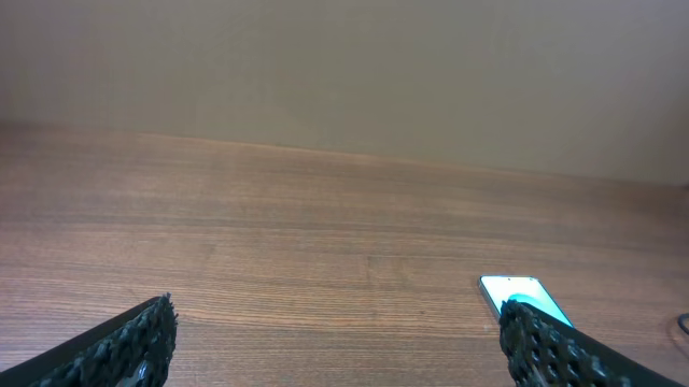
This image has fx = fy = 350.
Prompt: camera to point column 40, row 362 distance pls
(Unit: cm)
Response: 6.0 centimetres

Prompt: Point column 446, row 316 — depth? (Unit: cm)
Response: 33.1 centimetres

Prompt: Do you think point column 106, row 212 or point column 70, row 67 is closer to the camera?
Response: point column 106, row 212

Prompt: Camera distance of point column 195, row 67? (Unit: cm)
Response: 54.6 centimetres

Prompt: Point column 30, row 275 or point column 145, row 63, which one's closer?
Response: point column 30, row 275

